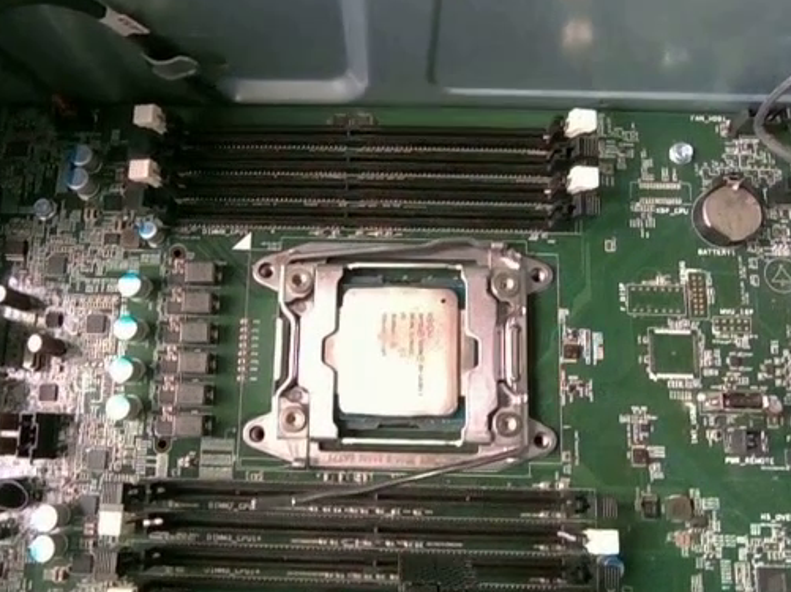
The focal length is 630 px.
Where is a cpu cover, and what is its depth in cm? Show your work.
Position in the image: (297, 354)
Opposite edges: (398, 245), (398, 469)
Apparent span = 469 - 245 = 224 px
True span ≈ 7.5 cm
Depth = focal length × true span / apparent span = 630 × 7.5 / 224 = 21.1 cm
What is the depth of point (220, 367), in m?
0.212
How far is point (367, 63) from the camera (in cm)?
20.6
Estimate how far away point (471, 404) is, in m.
0.201
